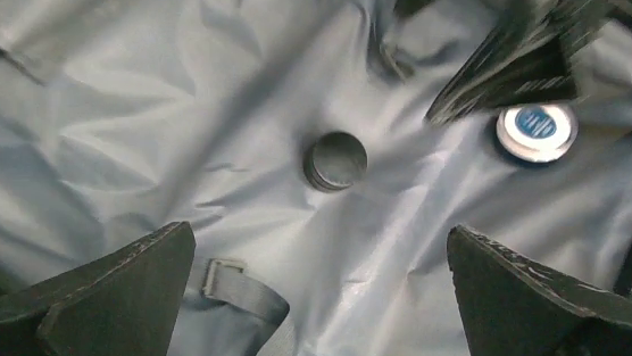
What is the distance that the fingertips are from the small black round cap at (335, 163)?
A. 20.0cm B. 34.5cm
A.

